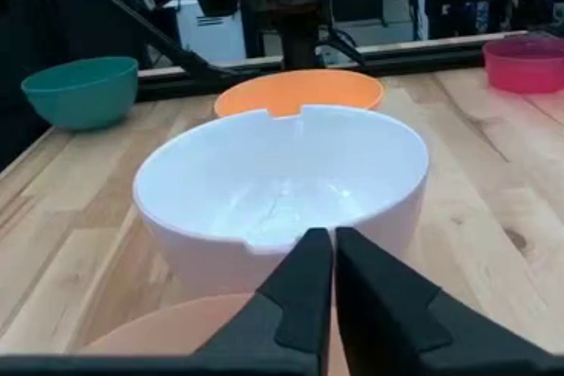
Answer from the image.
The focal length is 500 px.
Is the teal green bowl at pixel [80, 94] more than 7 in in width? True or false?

False.

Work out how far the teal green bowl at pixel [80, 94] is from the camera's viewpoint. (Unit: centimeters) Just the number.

60.7

